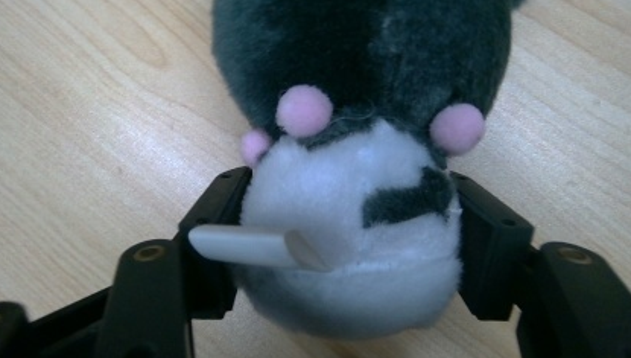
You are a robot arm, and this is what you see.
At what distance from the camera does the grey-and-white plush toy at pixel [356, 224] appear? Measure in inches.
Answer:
2 inches or so.
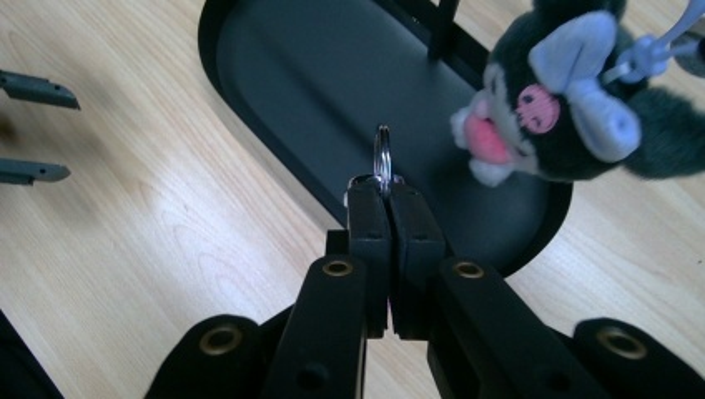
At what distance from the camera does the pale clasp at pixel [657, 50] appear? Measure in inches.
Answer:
4 inches or so.
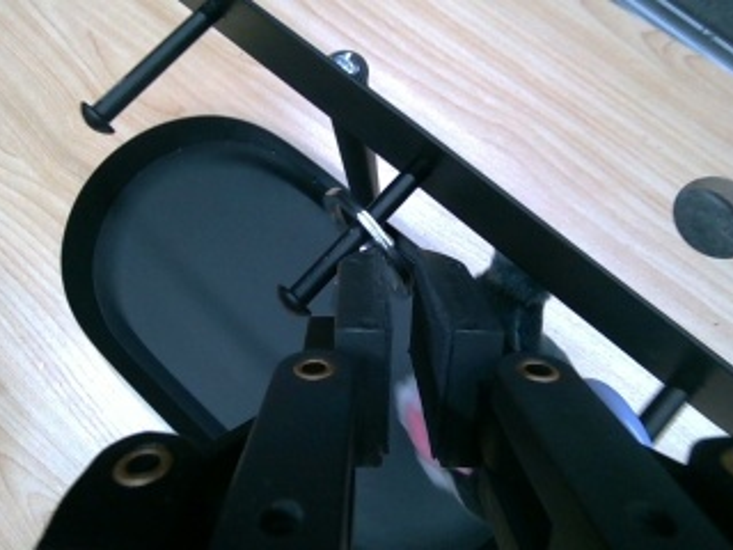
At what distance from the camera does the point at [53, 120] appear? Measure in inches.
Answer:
13 inches or so.
